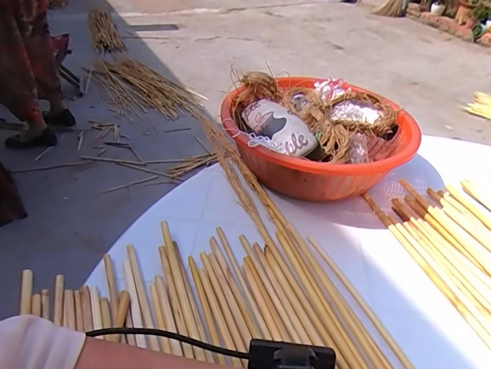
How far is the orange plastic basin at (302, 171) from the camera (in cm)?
52.0
